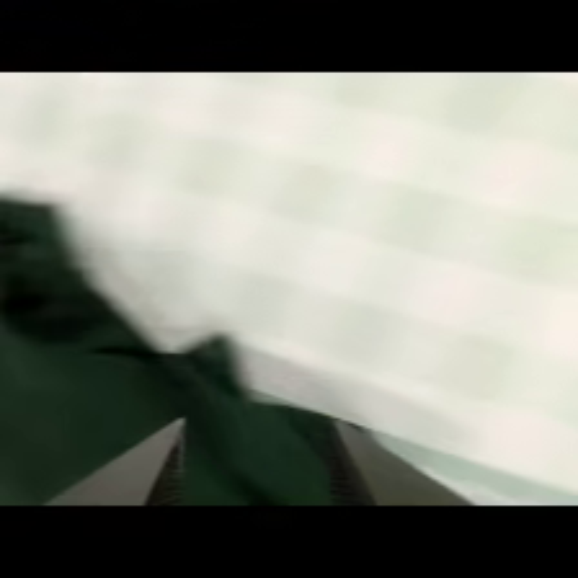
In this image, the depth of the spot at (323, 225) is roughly 40.0 centimeters.
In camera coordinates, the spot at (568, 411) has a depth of 35.9 centimeters.
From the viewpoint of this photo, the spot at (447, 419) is 38.3 centimeters away.
